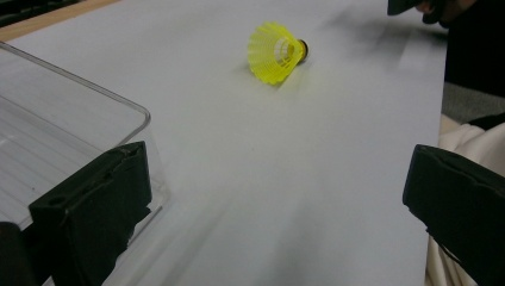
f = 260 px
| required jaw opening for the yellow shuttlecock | 57 millimeters |
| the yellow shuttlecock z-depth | 300 millimeters |
